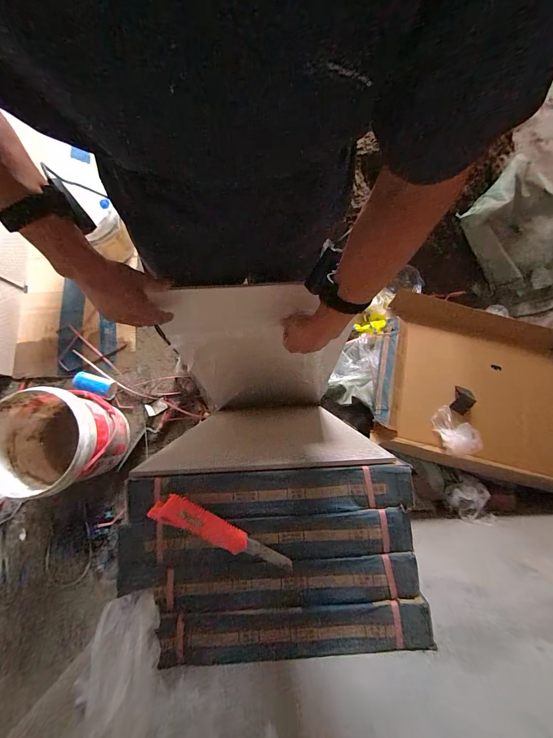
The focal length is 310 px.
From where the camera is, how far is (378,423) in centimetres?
99.9

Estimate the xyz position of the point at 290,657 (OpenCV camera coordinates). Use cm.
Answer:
(1.9, 37.5, 40.4)

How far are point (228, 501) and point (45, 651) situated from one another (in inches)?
46.02

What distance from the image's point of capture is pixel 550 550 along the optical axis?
831 millimetres

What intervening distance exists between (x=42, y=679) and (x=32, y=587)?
268mm

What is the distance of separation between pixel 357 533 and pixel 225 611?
0.690 ft

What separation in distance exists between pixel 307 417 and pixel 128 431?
712 millimetres

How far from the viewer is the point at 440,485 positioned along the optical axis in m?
1.026

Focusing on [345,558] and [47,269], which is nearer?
[345,558]

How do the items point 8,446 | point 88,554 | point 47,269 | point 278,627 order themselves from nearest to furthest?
point 278,627 < point 8,446 < point 88,554 < point 47,269

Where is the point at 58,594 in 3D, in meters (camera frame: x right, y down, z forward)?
(-0.764, 0.789, 1.086)

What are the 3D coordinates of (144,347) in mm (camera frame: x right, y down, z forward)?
(-568, -92, 1338)

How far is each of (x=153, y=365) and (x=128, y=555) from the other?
714mm

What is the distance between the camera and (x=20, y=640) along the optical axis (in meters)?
1.030

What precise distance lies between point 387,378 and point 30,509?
137.6cm

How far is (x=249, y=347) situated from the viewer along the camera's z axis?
738 millimetres

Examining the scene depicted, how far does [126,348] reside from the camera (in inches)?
52.31

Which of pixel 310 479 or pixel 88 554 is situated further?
pixel 88 554

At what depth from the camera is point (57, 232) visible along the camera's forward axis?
15.36 inches

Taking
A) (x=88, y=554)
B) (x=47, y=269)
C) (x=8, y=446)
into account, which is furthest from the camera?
(x=47, y=269)

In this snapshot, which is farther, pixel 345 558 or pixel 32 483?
pixel 32 483

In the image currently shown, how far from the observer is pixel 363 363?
127.0 centimetres

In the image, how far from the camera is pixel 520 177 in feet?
4.477
